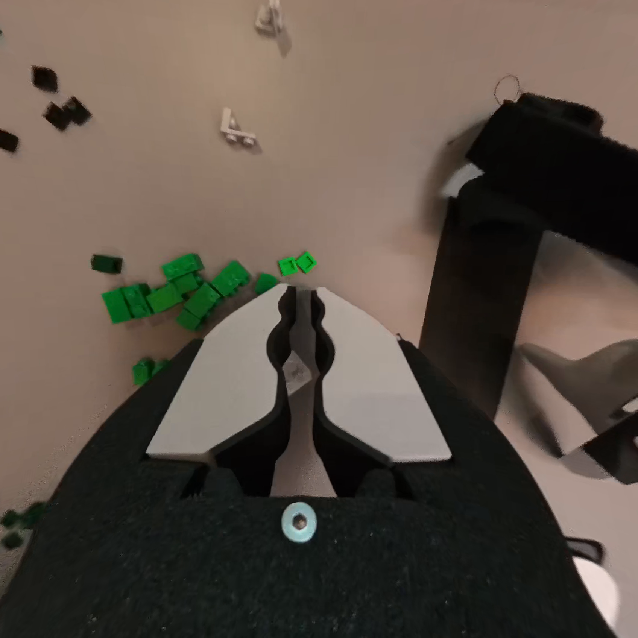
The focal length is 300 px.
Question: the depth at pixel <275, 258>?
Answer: 15.0 cm

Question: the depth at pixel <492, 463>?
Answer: 6.5 cm

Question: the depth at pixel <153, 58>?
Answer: 13.2 cm

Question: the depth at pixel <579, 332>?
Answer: 16.3 cm

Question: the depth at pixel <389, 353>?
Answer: 9.2 cm

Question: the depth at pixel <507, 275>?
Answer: 15.6 cm

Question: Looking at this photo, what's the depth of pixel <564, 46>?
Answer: 14.0 cm

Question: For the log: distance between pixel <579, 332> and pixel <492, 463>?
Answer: 14.0 cm

